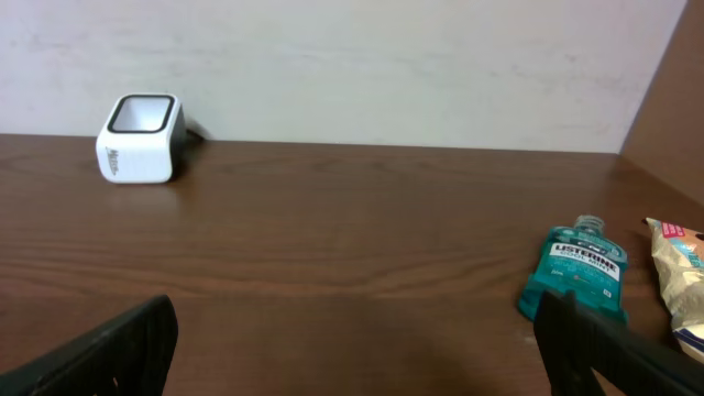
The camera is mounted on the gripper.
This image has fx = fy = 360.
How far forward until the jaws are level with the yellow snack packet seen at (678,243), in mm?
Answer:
To be level with the yellow snack packet seen at (678,243), the gripper must still advance 239 mm.
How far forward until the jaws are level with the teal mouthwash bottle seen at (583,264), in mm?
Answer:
To be level with the teal mouthwash bottle seen at (583,264), the gripper must still advance 201 mm.
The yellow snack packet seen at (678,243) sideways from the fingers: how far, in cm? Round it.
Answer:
To line the gripper up with the yellow snack packet seen at (678,243), it needs to move 33 cm right.
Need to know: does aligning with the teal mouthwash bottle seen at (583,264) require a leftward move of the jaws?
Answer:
no
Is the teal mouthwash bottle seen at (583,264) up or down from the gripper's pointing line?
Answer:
In the tool frame, pointing straight at the teal mouthwash bottle seen at (583,264) requires the gripper to move down.
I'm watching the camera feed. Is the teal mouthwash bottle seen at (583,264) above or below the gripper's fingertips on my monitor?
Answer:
The teal mouthwash bottle seen at (583,264) appears above the gripper's fingertips in the photo.
